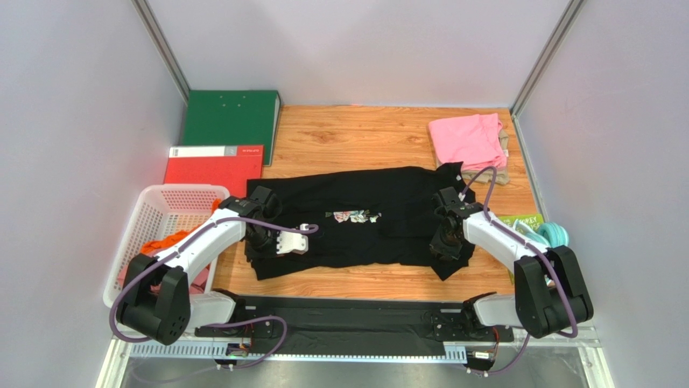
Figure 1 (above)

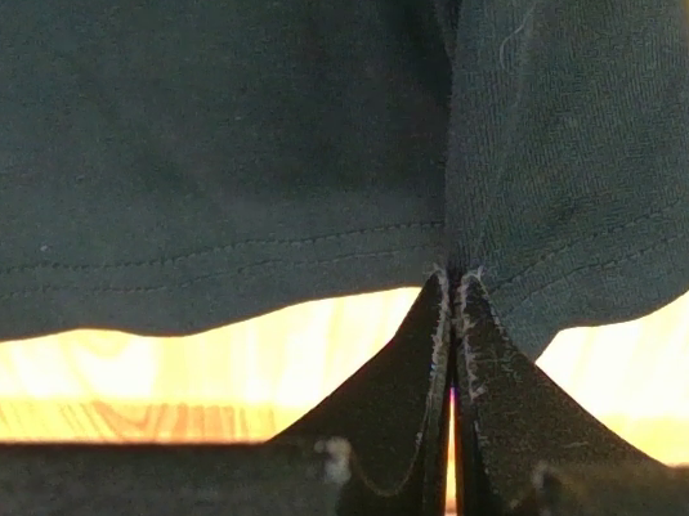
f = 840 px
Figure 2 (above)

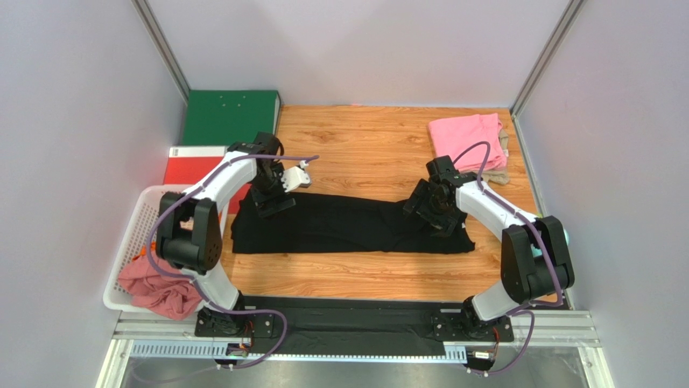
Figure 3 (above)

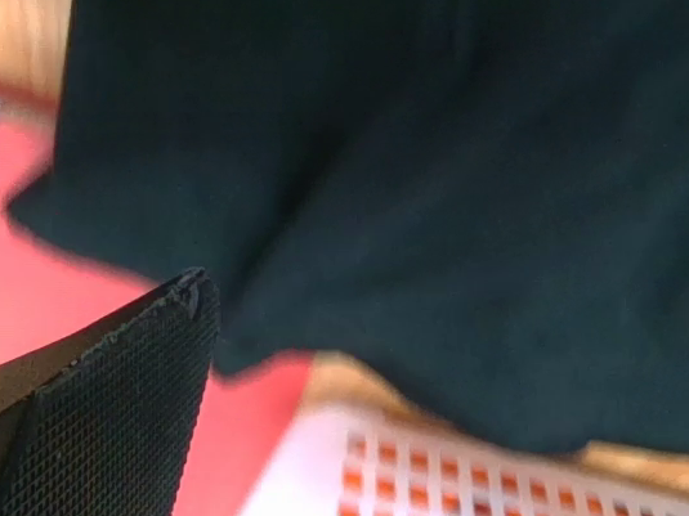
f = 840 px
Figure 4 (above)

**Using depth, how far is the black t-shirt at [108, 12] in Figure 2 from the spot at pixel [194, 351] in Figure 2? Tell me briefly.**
Close to 96 mm.

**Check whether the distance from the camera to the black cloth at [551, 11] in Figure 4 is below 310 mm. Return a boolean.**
true

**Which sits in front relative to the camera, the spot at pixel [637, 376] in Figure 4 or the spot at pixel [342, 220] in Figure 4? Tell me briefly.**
The spot at pixel [342, 220] in Figure 4.

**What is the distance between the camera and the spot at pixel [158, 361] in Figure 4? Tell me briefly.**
Looks like 129 mm.

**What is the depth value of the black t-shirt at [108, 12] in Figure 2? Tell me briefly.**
Approximately 152 mm.

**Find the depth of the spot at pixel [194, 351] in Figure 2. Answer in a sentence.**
I'd estimate 220 mm.

